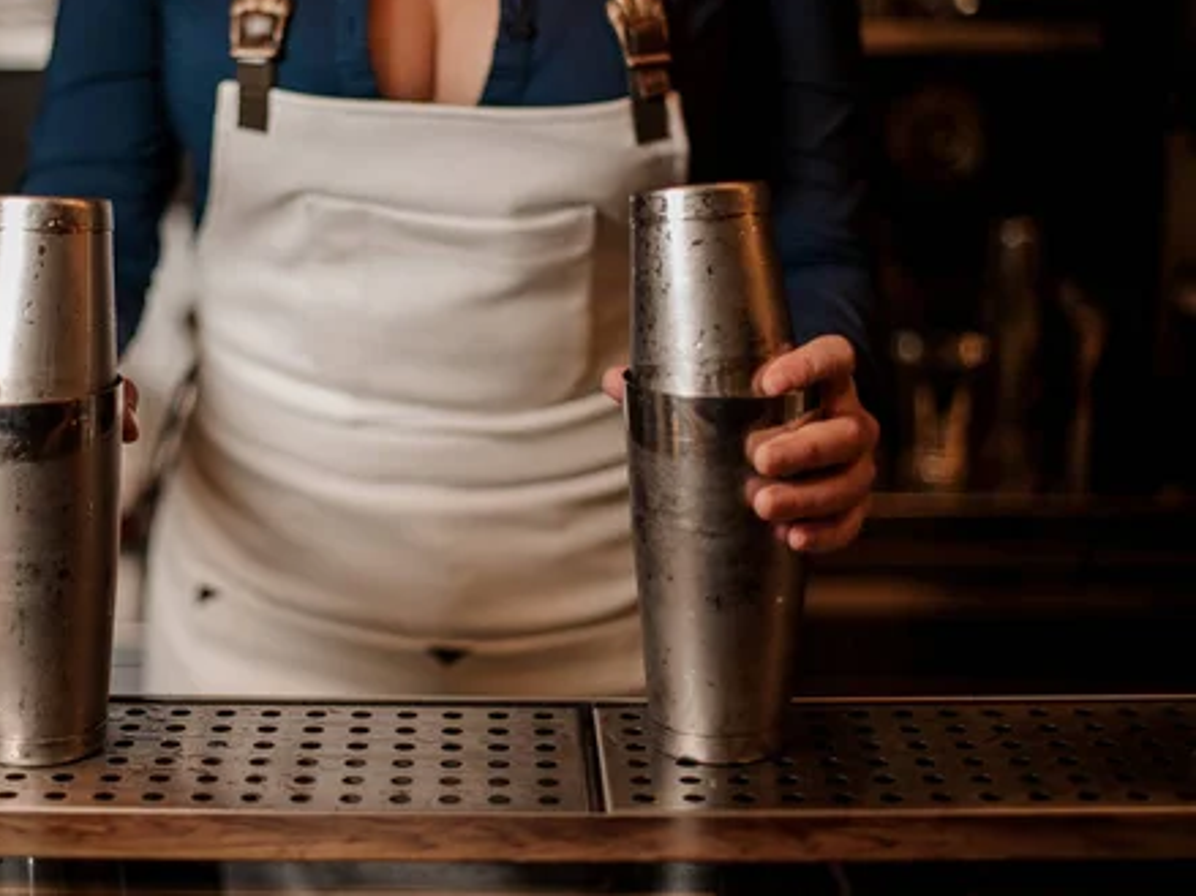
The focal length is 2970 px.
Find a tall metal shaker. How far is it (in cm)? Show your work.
Pixel: (34, 480)
Edges: (34, 763), (39, 202)
Span in the image = √((39 − 34)² + (763 − 202)²) = 561 px
Physical span ≈ 28.5 cm
Depth = focal length × physical span / span in the image = 2970 × 28.5 / 561 = 150.9 cm
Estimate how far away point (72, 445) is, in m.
1.502
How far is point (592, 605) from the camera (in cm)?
205.1
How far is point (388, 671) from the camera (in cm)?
207.2
